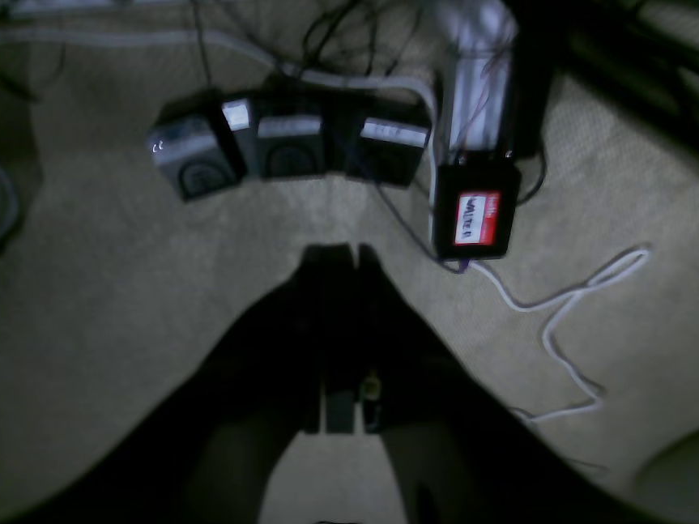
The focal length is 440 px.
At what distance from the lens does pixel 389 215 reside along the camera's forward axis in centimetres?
67.7

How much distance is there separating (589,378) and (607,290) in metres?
0.225

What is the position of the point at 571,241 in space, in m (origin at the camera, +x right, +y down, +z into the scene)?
(0.346, -0.031, 0.701)

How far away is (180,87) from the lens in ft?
1.875

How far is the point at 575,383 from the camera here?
2.915ft

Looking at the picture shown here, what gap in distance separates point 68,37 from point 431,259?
1.912ft

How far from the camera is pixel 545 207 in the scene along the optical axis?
26.32 inches

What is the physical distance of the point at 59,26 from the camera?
20.81 inches

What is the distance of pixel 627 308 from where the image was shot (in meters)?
0.773

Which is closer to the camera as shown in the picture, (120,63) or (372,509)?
(120,63)

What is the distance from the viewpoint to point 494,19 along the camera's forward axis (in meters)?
0.476

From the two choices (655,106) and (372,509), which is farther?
(372,509)

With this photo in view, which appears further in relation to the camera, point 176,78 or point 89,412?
point 89,412

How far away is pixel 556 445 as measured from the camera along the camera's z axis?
3.312 feet

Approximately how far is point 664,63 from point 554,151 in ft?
0.494

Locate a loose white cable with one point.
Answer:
(568, 304)

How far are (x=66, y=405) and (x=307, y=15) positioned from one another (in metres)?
0.937

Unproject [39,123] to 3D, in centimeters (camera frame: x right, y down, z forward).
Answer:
(-42.9, -19.1, 59.5)
